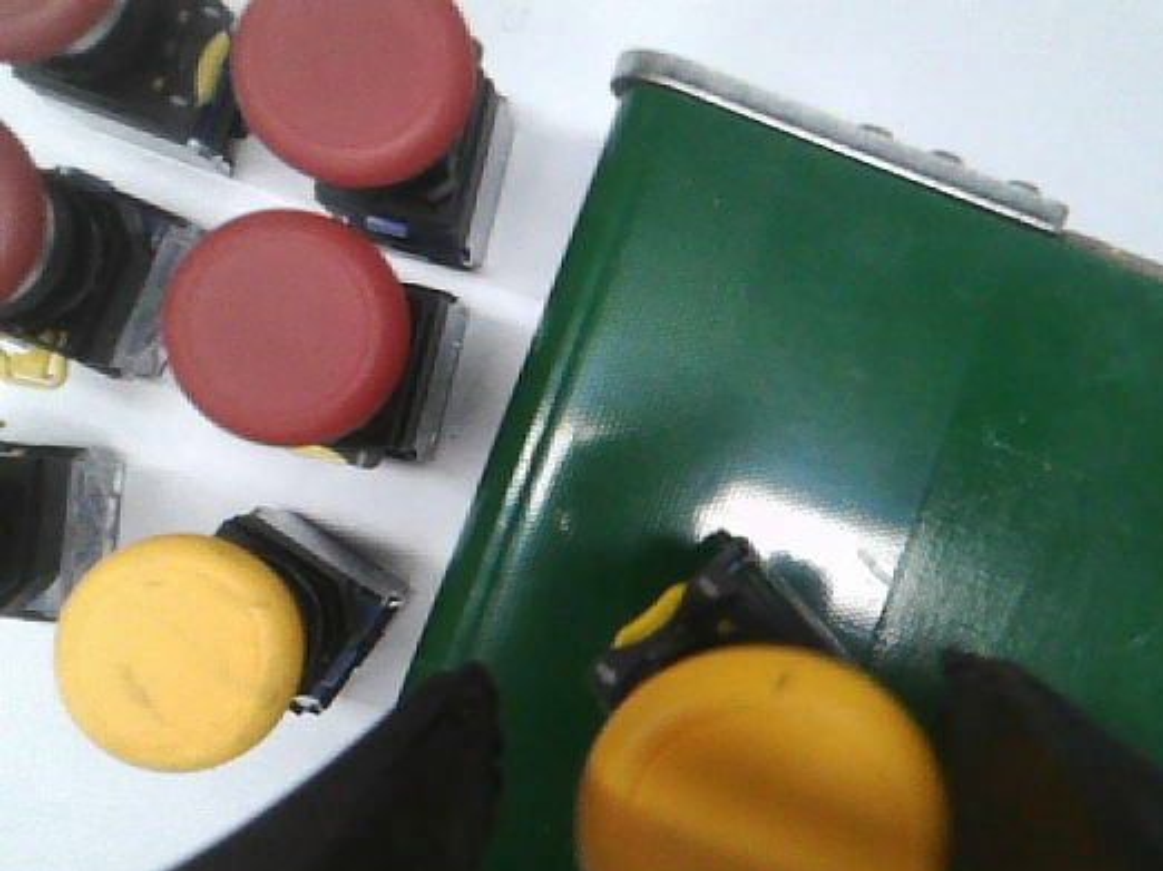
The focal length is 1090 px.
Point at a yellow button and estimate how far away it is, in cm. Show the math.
Position in the image: (181, 647)
Edge pixels: (180, 535), (180, 769)
Span in pixels = 769 - 535 = 234 px
Physical span ~ 3.7 cm
Depth = focal length * physical span / span in pixels = 1090 * 3.7 / 234 = 17.2 cm
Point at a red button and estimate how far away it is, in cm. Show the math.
Position in the image: (284, 310)
Edge pixels: (163, 327), (408, 327)
Span in pixels = 408 - 163 = 245 px
Physical span ~ 3.8 cm
Depth = focal length * physical span / span in pixels = 1090 * 3.8 / 245 = 16.9 cm
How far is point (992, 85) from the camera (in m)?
0.26
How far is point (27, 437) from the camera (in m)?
0.24
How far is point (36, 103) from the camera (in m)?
0.24
